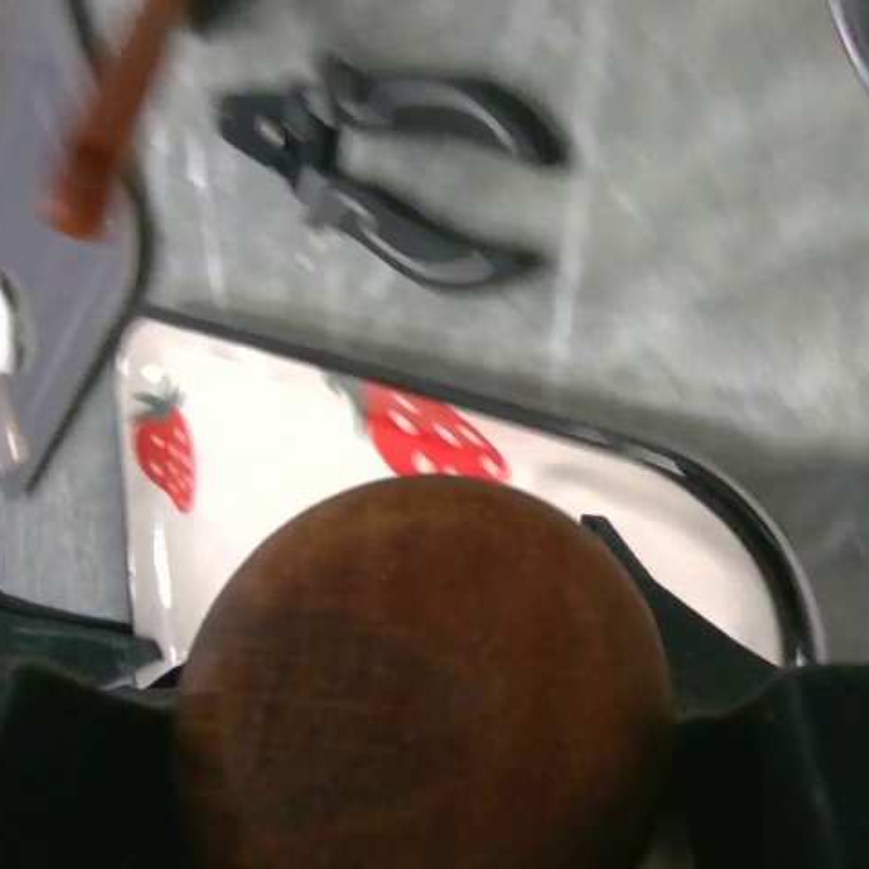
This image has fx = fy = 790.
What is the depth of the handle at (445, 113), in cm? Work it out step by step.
Real span: about 1.5 cm
Endpoints: (441, 136), (452, 79)
Span in pixels = sqrt((452 - 441)^2 + (136 - 79)^2) = 58 px
Depth = focal length * real span / span in pixels = 790 * 1.5 / 58 = 20.4 cm
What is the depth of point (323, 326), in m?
0.282
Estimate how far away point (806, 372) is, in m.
0.161
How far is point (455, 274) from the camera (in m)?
0.215
